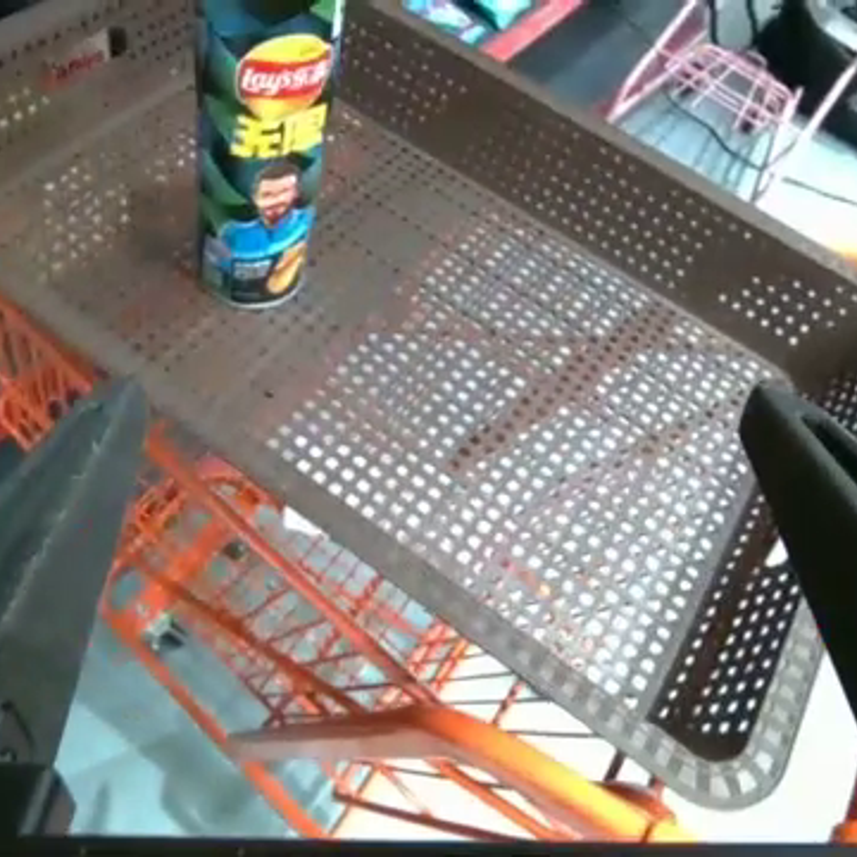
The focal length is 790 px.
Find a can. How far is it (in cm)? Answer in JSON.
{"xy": [267, 39], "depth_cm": 32.1}
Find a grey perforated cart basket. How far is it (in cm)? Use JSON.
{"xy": [479, 403], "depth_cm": 46.9}
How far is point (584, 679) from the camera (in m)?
0.323
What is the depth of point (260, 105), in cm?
34.6
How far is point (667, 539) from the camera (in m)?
0.446
